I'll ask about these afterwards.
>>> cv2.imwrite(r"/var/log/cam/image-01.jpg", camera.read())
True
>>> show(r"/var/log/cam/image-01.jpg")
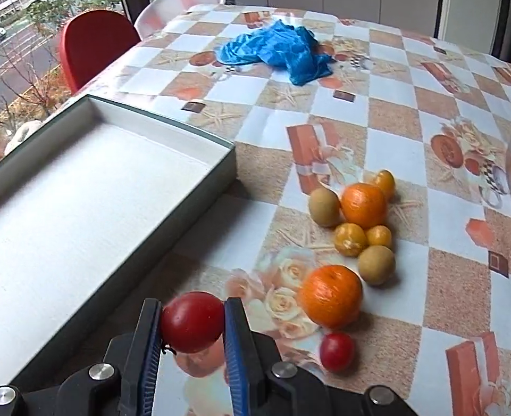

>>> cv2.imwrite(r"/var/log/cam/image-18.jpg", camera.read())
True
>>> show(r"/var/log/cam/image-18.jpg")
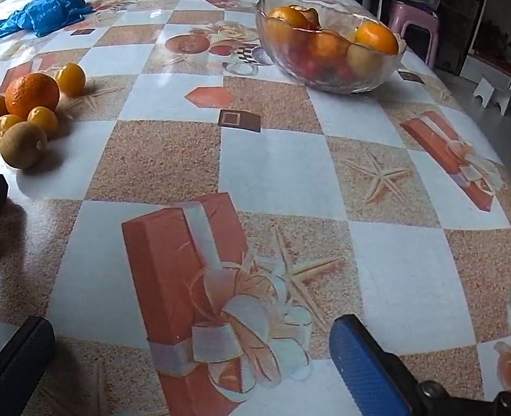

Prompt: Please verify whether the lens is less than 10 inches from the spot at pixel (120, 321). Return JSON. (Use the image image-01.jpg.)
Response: {"answer": true}

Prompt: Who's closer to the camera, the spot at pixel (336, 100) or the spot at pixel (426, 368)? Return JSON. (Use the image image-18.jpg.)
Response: {"answer": "spot at pixel (426, 368)"}

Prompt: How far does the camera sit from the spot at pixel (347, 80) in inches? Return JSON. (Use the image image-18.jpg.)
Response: {"answer_in": 8.7}

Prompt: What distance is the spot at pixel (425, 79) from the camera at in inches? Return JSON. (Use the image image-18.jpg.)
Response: {"answer_in": 11.4}

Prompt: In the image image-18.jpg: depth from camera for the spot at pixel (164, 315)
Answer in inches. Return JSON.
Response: {"answer_in": 4.4}

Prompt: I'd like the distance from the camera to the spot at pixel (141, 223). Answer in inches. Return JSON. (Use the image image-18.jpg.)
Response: {"answer_in": 5.4}

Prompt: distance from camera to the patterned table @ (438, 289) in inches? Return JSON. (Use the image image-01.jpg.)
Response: {"answer_in": 8.2}

